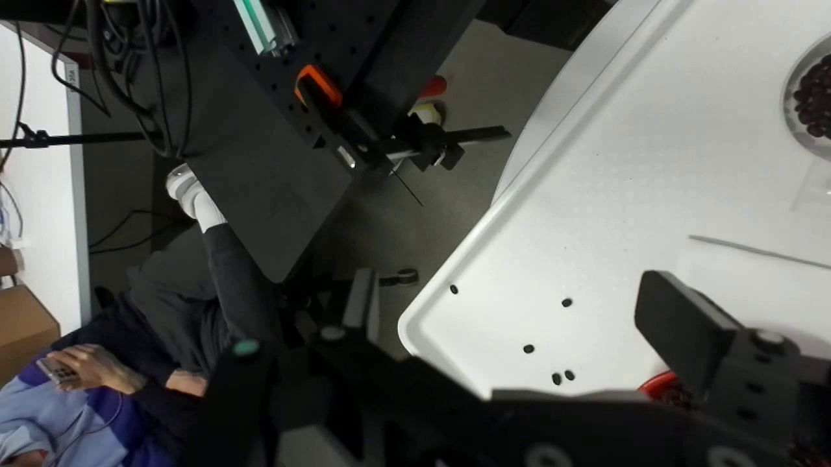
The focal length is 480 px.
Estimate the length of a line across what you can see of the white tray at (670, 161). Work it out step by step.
Real size: about 31.5 cm
Edges: (614, 58), (614, 388)
Apparent size = 388 - 58 = 330 px
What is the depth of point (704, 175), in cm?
39.2
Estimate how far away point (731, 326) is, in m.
0.12
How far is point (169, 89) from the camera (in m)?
0.52
